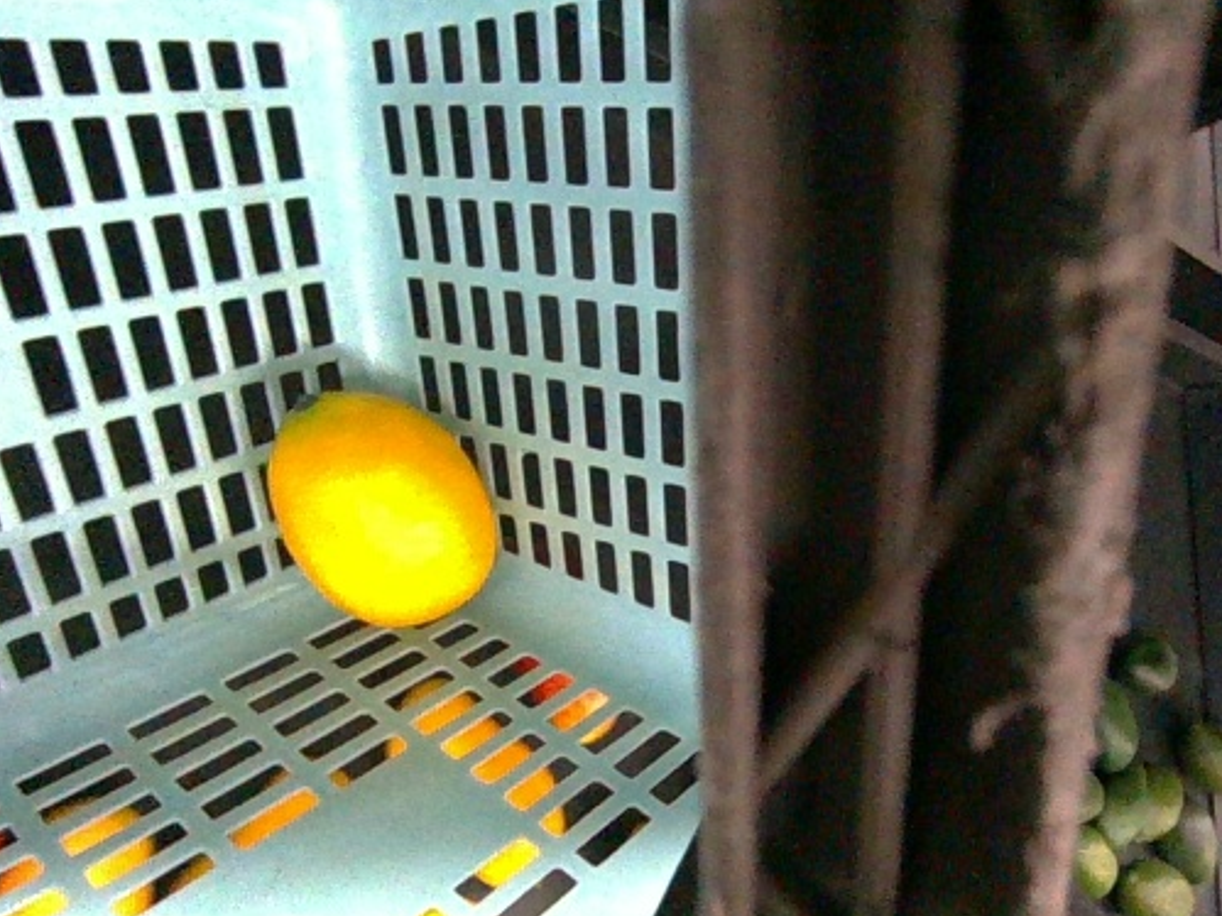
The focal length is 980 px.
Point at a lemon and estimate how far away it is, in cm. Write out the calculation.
Location: (383, 510)
Endpoints: (318, 400), (444, 616)
Size in pixels = √((444 − 318)² + (616 − 400)²) = 250 px
Physical size ≈ 7.5 cm
Distance from the camera = focal length × physical size ÷ size in pixels = 980 × 7.5 ÷ 250 = 29.4 cm
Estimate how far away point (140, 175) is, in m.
0.261
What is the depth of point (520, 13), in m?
0.245
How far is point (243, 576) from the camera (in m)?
0.312
